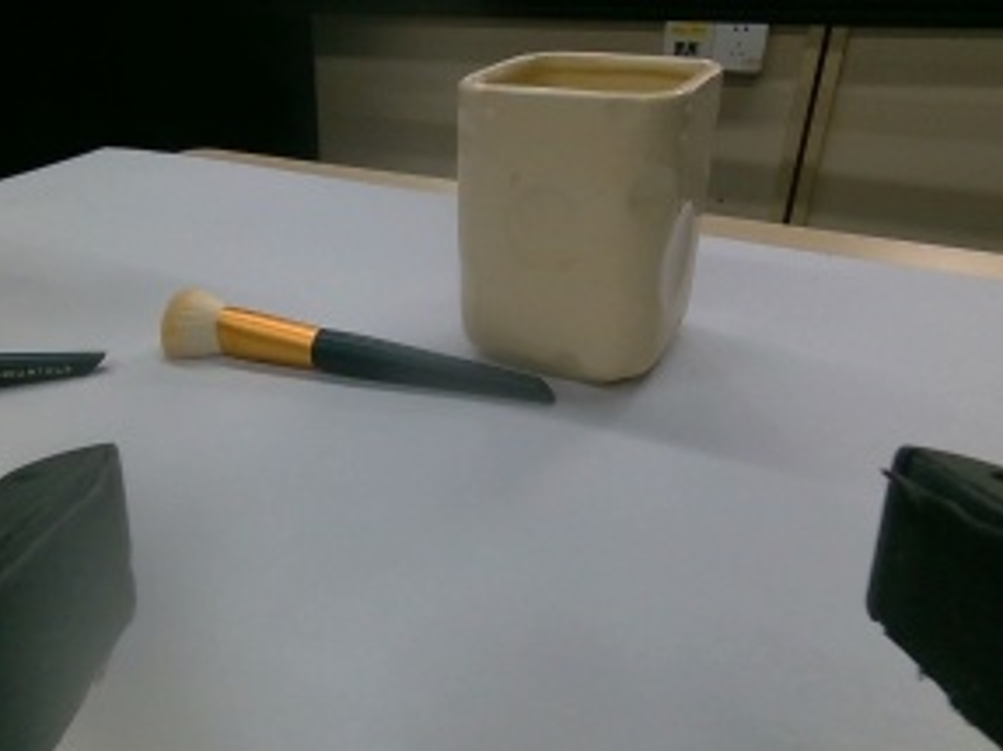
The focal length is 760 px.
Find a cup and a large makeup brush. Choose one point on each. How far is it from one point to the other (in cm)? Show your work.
Cup: pixel (585, 127), depth ≈ 24.4 cm
Large makeup brush: pixel (211, 326), depth ≈ 32.1 cm
Difference across the image ≈ 15.3 cm
Depth difference = 32.1 - 24.4 = 7.7 cm
Distance = √(difference across the image² + depth difference²) = √(15.3² + 7.7²) = 17.1 cm
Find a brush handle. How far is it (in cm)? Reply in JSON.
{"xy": [354, 358], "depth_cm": 30.5}
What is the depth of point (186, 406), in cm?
29.9
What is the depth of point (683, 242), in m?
0.284
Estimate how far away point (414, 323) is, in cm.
35.3
